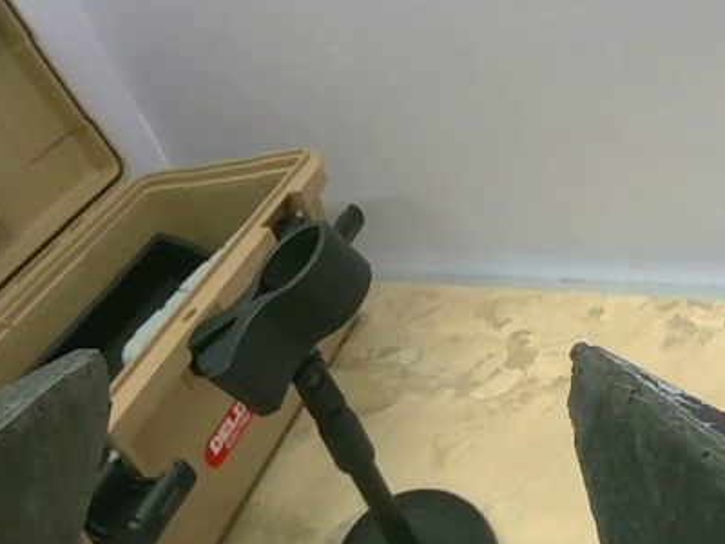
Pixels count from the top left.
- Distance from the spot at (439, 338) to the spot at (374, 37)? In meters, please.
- About 0.266 m.
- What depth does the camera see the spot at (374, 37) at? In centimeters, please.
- About 66.3 cm.
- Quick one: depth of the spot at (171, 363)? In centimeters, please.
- About 51.3 cm.
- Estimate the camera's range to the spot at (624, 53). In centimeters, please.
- About 56.1 cm.
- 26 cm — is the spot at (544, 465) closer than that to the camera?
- Nope.
